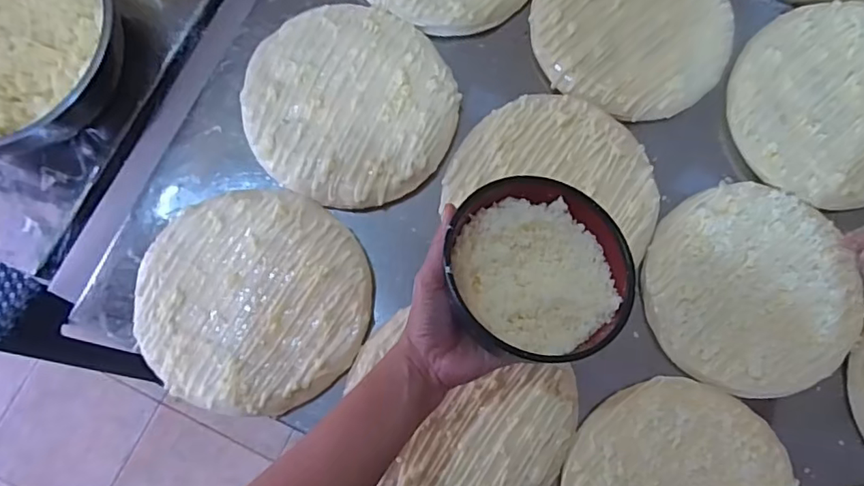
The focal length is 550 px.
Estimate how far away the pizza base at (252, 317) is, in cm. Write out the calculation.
Edge pixels: (133, 302), (373, 302)
Actual span ≈ 21.9 cm
Span in the image = 373 - 133 = 240 px
Depth = focal length × actual span / span in the image = 550 × 21.9 / 240 = 50.2 cm
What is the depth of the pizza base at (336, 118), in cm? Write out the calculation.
Edge pixels: (239, 100), (462, 100)
Actual span ≈ 21.4 cm
Span in the image = 462 - 239 = 223 px
Depth = focal length × actual span / span in the image = 550 × 21.4 / 223 = 52.8 cm
